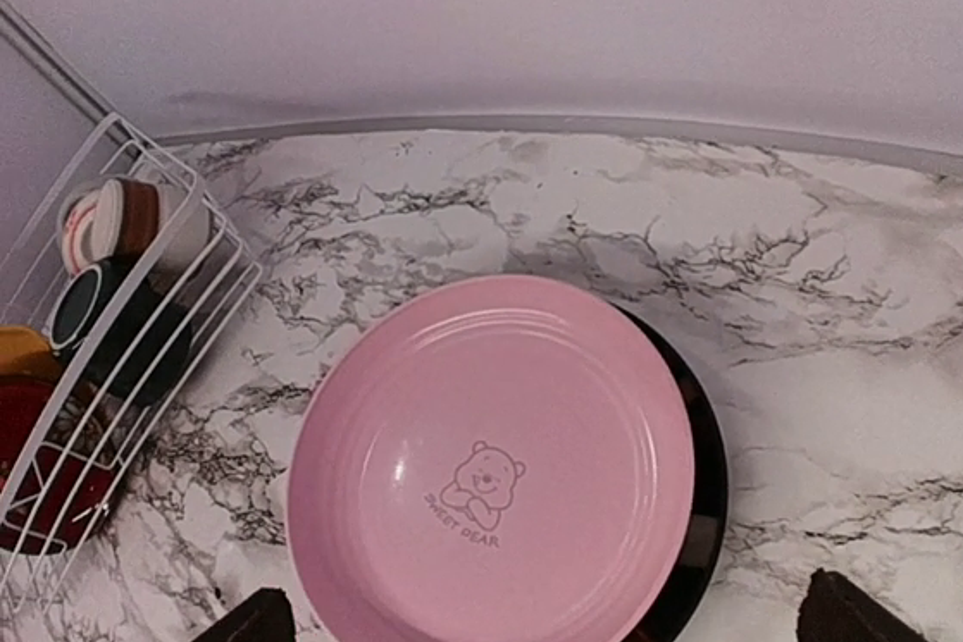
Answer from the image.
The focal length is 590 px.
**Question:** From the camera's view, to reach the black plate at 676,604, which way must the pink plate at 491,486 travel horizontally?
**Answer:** right

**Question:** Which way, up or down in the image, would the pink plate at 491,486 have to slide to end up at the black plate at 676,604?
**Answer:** down

